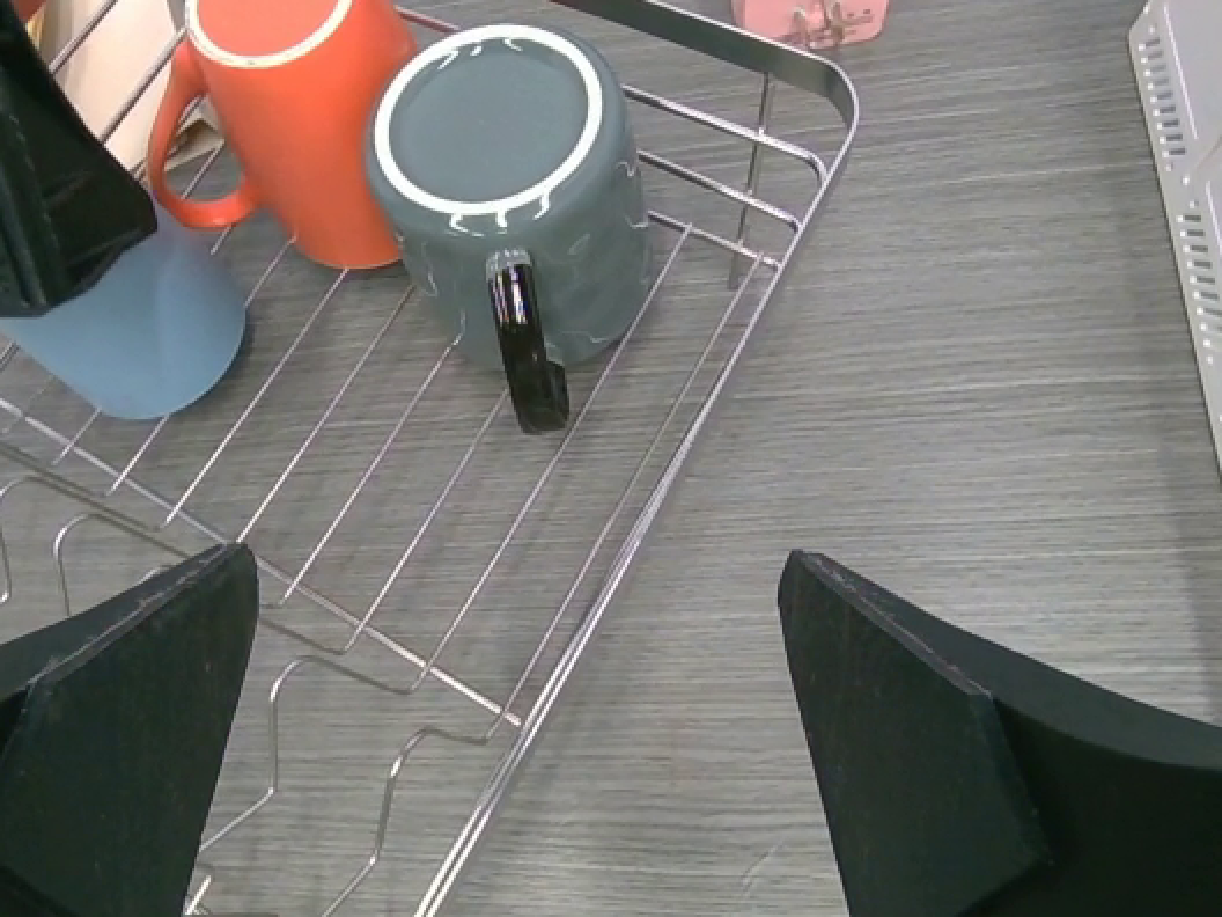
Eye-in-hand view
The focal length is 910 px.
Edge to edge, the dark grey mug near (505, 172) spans 7.9cm.
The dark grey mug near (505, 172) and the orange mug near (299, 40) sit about 7.9cm from each other.
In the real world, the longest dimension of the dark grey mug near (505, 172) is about 11.6cm.
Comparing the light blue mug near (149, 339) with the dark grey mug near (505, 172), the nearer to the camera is the dark grey mug.
